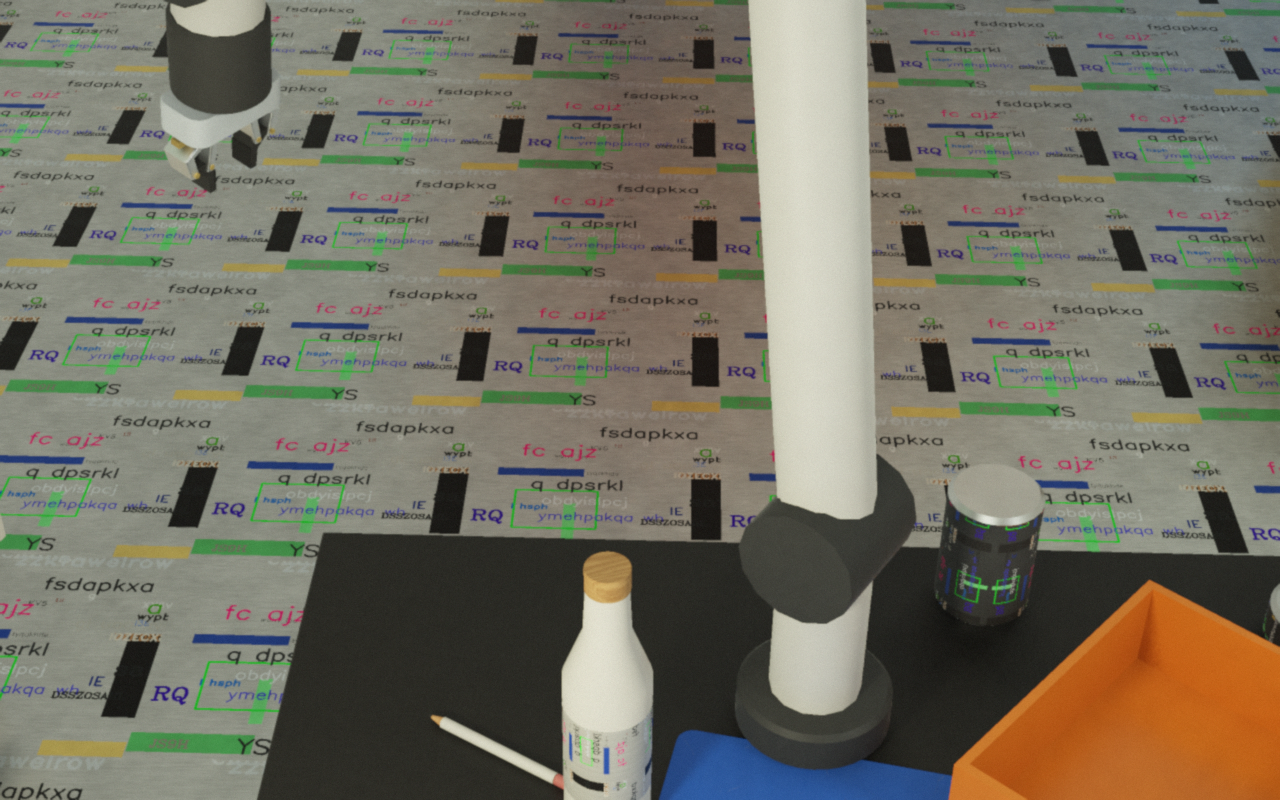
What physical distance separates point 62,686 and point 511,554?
0.95 m

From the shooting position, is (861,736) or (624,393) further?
(624,393)

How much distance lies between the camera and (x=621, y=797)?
1.26 meters

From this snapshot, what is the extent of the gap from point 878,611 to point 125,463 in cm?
143.1

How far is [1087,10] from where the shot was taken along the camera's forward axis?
3835 mm

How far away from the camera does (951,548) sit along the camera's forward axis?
145.2 centimetres

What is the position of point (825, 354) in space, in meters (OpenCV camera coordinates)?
(0.116, -0.028, 1.176)

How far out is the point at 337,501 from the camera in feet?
8.34

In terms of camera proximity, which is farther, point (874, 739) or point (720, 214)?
point (720, 214)

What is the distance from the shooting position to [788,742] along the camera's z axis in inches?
52.66

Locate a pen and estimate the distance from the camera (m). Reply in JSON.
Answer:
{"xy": [500, 750], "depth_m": 1.357}

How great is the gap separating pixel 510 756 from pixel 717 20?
2.64 m

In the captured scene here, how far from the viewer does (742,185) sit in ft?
10.64

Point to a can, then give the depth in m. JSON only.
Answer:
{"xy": [988, 544], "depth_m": 1.426}

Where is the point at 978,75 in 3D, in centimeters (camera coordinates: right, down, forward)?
(64.5, -61.8, 359.3)

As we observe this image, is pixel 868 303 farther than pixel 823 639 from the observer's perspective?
No

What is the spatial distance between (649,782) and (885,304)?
1.75m

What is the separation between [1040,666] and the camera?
144.3 centimetres

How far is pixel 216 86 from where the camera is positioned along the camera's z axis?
136.4 cm
